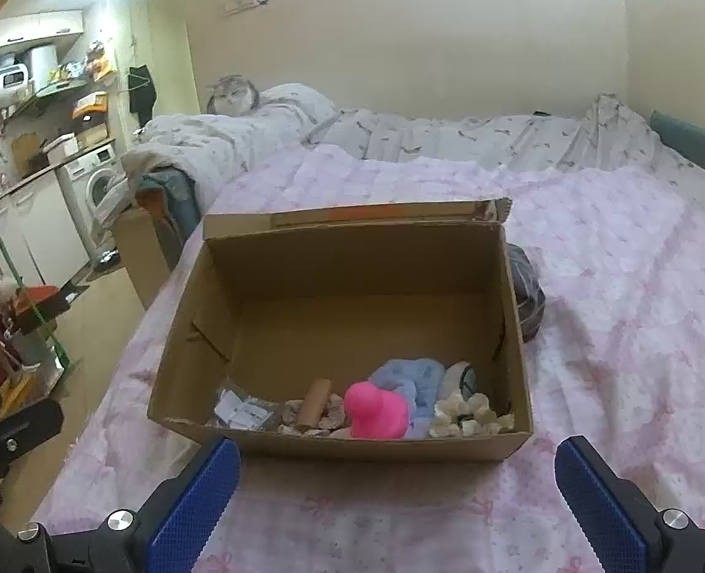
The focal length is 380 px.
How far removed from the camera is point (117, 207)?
2.878 feet

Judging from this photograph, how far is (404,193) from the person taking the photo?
0.787m

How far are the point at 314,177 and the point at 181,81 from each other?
136.09 inches

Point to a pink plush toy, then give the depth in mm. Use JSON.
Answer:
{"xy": [376, 411], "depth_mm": 257}

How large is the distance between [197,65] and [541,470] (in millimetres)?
2093

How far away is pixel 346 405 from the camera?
0.265 meters

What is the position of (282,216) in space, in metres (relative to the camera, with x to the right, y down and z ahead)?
(-0.100, -0.100, 0.532)

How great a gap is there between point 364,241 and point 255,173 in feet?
1.861

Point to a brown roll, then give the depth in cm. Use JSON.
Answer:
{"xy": [314, 398], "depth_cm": 33.2}

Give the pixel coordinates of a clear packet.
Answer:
[240,414]

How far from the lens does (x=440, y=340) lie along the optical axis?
14.22 inches

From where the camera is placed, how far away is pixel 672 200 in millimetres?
637

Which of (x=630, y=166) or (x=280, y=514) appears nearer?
(x=280, y=514)

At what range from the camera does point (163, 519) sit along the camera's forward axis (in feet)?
0.211

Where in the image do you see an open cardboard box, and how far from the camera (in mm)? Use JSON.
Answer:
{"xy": [342, 300], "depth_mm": 412}

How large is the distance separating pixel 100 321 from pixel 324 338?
186.2cm

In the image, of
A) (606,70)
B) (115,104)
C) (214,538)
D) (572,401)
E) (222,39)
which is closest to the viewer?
(214,538)

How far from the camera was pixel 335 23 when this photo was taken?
1434 millimetres

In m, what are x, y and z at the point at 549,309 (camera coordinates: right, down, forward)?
(0.236, 0.024, 0.412)

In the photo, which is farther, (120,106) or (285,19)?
(120,106)

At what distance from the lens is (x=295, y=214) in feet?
1.735
